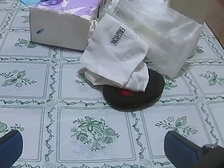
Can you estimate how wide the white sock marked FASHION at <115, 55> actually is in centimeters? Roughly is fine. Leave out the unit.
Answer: 9
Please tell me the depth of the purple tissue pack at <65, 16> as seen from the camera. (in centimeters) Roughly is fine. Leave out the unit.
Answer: 34
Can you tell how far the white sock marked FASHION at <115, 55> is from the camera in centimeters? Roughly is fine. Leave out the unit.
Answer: 31
